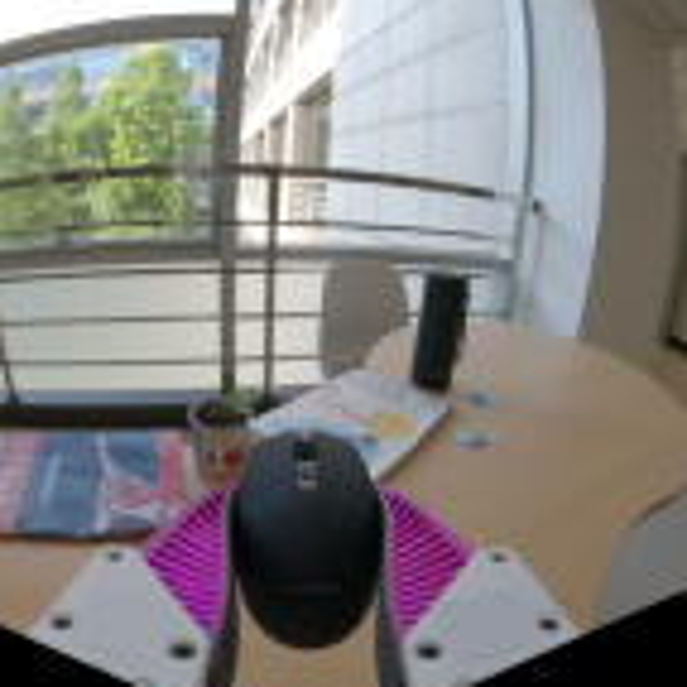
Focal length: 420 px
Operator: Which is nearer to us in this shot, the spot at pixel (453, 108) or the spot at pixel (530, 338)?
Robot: spot at pixel (530, 338)
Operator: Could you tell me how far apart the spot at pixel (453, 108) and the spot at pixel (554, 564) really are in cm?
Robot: 295
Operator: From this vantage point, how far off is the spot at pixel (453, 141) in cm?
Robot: 265
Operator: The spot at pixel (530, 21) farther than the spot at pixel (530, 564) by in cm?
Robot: 126
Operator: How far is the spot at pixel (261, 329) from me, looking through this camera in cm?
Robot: 188
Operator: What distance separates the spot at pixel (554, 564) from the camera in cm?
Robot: 38
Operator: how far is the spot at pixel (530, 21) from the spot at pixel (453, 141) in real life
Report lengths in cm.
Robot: 113
